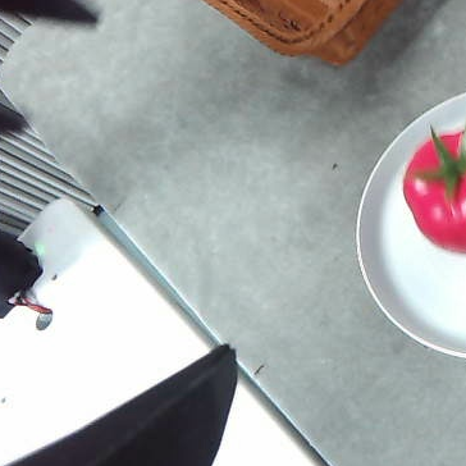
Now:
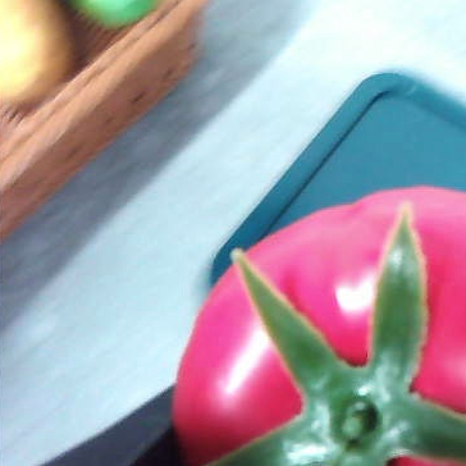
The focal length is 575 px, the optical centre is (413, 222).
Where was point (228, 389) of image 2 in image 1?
moved
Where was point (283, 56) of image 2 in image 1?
out of view
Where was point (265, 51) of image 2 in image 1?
out of view
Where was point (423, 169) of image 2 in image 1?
out of view
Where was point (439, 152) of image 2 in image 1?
out of view
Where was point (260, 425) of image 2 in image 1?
moved
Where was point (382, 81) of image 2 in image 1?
out of view
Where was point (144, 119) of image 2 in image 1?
out of view
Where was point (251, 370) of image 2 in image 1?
moved
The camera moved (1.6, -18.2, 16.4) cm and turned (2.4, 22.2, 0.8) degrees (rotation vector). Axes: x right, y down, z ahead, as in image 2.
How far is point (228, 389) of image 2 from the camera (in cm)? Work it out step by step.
In image 1: it moved, so can't triangulate
Depth by eye ≈ 7.7 cm
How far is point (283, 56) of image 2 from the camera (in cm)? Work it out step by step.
In image 1: out of view, so can't triangulate
Depth by eye ≈ 33.3 cm
